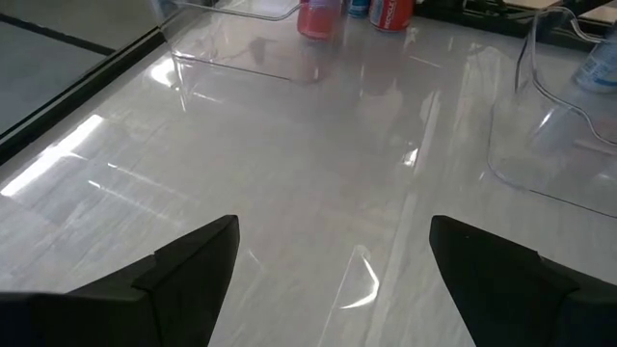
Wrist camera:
(1) Does the spot at (32, 328) or the spot at (492, 153) sit farther from the camera?
Solution: the spot at (492, 153)
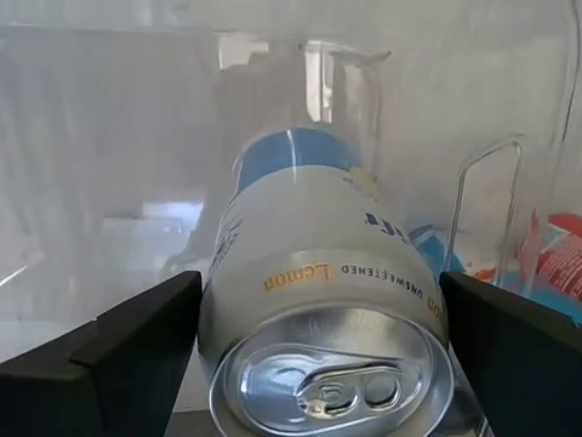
(2) Does the spot at (47, 299) or the spot at (270, 392) sit farther from the camera?
Solution: the spot at (47, 299)
